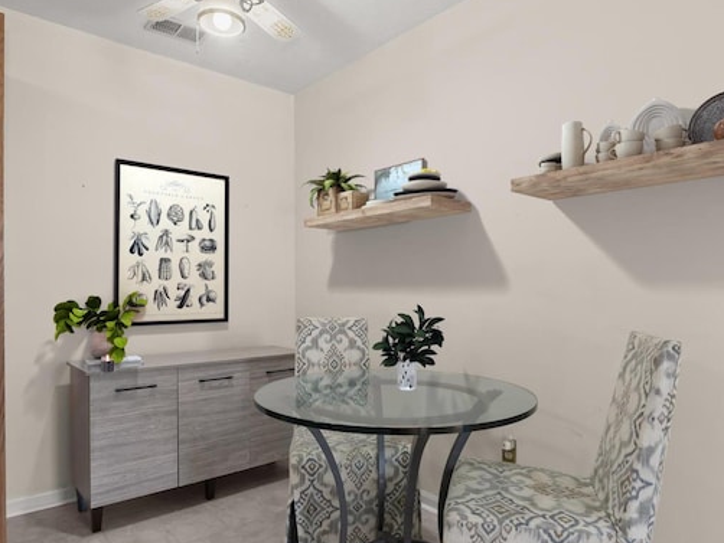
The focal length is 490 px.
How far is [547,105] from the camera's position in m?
2.33

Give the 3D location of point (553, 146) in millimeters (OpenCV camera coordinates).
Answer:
(894, -587, 2309)

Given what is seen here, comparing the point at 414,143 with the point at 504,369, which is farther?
the point at 414,143

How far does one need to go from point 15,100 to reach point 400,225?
7.64 ft

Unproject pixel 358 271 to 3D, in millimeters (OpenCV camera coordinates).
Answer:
(-26, 1, 3336)

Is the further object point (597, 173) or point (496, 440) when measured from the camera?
point (496, 440)

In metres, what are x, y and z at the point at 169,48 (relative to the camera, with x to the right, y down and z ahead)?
(-1.26, -1.46, 3.19)

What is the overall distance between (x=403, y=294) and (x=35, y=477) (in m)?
2.40

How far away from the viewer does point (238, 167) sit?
3.66m

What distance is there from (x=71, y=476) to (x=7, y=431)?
17.5 inches

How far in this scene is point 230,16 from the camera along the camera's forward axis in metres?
2.11

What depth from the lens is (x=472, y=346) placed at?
2.64m

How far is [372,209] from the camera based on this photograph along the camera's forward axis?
280 cm

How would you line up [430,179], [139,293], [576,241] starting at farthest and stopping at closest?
[139,293] → [430,179] → [576,241]

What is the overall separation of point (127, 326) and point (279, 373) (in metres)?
0.99

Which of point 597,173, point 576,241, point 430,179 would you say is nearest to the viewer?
point 597,173

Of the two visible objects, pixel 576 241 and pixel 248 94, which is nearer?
pixel 576 241

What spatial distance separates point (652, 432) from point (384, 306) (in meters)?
1.89

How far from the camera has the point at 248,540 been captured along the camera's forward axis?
2.44 metres

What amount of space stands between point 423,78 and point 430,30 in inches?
10.5

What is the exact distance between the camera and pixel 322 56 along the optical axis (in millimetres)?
3324

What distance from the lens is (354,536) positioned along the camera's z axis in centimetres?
210

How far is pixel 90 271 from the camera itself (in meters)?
2.99
